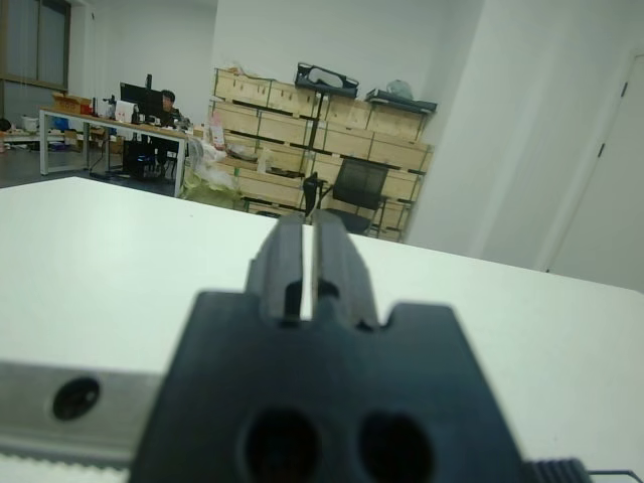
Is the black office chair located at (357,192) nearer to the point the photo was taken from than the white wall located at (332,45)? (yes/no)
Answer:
yes
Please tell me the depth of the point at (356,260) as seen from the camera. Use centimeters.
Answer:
9 centimeters
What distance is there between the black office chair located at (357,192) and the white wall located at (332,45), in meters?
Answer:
1.50 meters
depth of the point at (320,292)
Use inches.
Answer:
3 inches
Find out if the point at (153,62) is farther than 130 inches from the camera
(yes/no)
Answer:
yes
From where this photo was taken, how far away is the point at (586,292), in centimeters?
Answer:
58 centimeters
